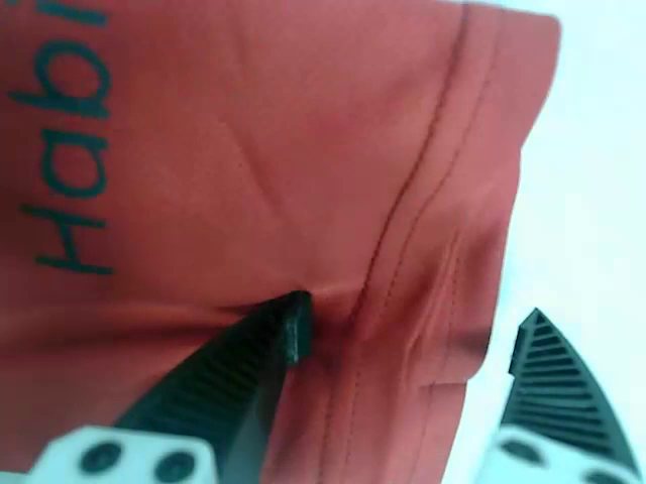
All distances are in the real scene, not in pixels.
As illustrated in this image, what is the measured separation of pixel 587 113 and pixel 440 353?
6.7 cm

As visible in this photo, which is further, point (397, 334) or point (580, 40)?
point (397, 334)

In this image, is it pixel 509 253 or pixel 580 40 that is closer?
pixel 580 40

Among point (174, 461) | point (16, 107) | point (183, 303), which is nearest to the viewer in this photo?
point (174, 461)

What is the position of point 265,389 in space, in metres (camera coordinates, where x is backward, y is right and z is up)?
(-0.100, -0.015, -0.033)

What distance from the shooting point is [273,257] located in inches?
4.57

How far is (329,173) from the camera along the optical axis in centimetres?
10.5

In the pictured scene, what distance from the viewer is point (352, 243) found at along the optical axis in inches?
4.45

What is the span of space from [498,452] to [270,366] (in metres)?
0.05

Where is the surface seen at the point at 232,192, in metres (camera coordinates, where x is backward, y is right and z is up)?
(-0.108, -0.024, 0.012)

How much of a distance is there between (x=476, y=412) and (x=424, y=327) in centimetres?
3.6

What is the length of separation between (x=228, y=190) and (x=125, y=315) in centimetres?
4.5

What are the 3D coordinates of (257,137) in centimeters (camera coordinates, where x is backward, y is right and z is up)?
(-10.2, -1.7, 2.4)

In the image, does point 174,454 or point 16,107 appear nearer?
point 174,454

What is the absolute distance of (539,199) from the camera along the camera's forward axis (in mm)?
106

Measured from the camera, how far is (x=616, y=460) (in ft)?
0.25

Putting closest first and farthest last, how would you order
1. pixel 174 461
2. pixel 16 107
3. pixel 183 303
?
pixel 174 461
pixel 16 107
pixel 183 303

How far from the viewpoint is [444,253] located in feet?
0.37

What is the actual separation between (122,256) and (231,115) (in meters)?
0.04

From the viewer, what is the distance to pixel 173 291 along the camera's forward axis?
0.387 ft

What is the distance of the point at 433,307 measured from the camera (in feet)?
0.38

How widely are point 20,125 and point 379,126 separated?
79 mm

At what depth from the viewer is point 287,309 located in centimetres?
11.6
